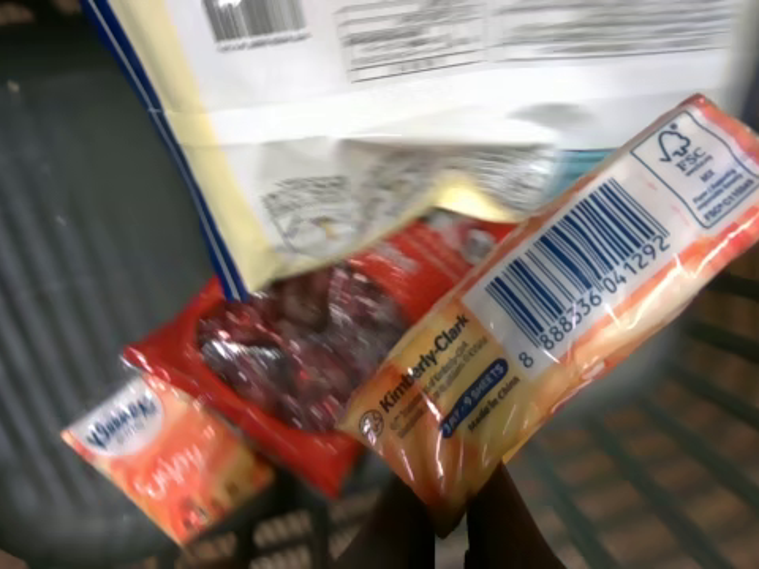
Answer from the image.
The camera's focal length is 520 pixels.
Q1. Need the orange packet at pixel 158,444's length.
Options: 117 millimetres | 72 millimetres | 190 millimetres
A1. 72 millimetres

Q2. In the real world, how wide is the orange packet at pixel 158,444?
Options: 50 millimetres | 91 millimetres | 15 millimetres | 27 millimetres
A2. 50 millimetres

